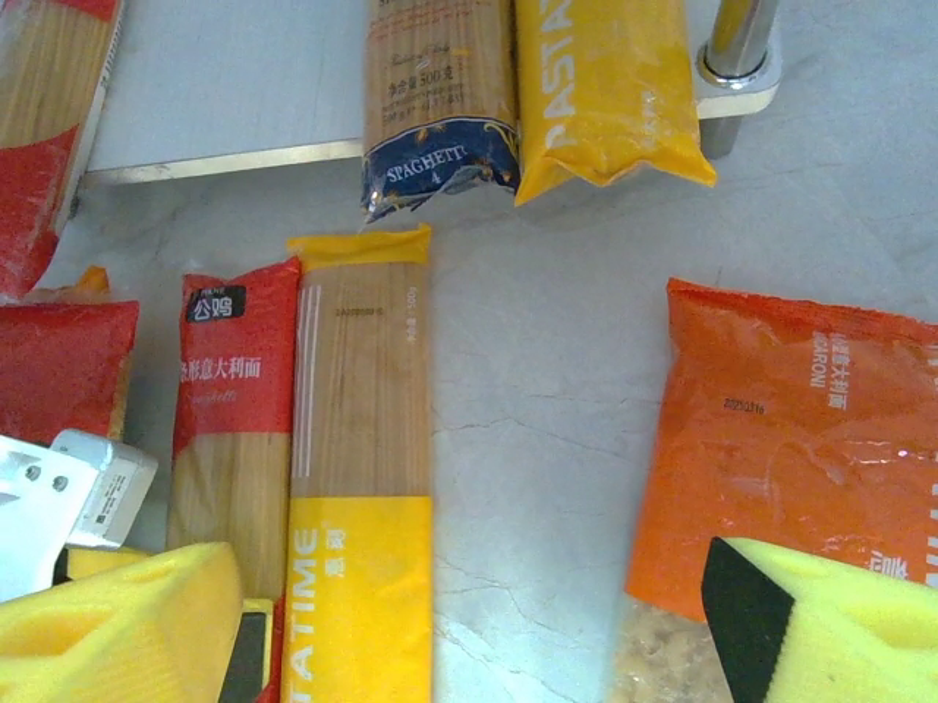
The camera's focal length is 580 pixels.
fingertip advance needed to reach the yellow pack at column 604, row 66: 19.4cm
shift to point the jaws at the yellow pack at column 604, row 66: right 5.6cm / up 7.5cm
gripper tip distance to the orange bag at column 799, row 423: 19.2cm
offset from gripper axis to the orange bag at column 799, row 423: right 13.4cm / down 5.5cm
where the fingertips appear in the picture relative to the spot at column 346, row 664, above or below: above
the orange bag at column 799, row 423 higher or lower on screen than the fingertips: higher
